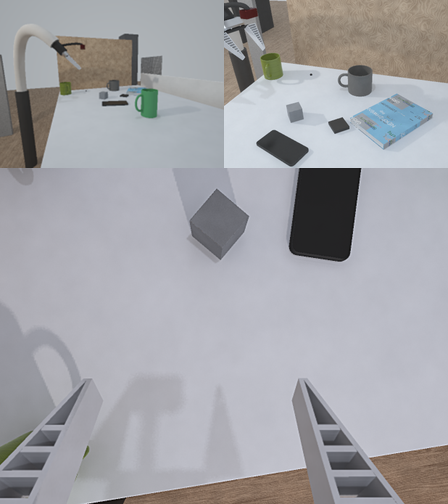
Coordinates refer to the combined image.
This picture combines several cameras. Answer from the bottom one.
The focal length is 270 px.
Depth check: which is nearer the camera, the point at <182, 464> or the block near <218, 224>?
I'd say the block near <218, 224>.
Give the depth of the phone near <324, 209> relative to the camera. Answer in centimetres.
About 30.3 centimetres from the camera.
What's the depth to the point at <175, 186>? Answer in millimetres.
I'd say 303 millimetres.
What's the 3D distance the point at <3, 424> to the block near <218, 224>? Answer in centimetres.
They're about 31.4 centimetres apart.
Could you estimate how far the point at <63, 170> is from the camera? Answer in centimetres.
Roughly 29.6 centimetres from the viewpoint.
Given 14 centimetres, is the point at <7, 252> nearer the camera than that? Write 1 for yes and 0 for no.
0
